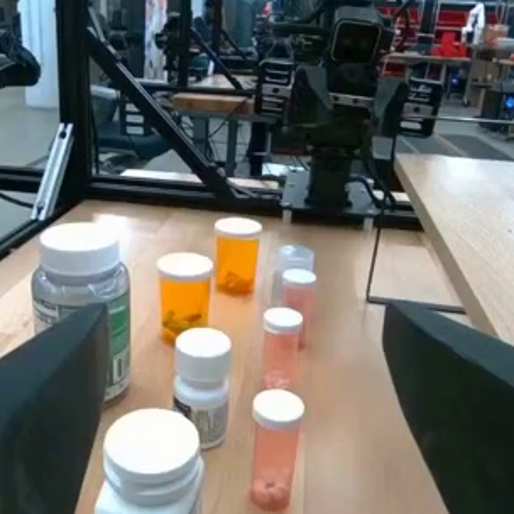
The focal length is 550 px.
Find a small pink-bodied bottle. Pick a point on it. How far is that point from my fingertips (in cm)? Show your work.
Where the fingertips would meet: pixel (260, 331), depth ≈ 10.9 cm
Small pink-bodied bottle: pixel (278, 404), depth ≈ 27.5 cm
Ahead = object depth − fingertip depth = 27.5 − 10.9 = 16.6 cm
Right of the fingertips ≈ 2.5 cm
Down from the fingertips ≈ 6.5 cm
Straight-line distance = √(ahead² + right² + down²) = √(16.6² + 2.5² + 6.5²) = 18.0 cm
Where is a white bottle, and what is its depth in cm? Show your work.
Position in the image: (153, 465)
Opposite edges: (105, 475), (202, 475)
Apparent size = 202 − 105 = 97 px
Real size ≈ 3.9 cm
Distance = focal length × real size / apparent size = 550 × 3.9 / 97 = 22.1 cm
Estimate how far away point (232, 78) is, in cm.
222.8
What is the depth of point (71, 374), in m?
0.080
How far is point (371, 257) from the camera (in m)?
0.618
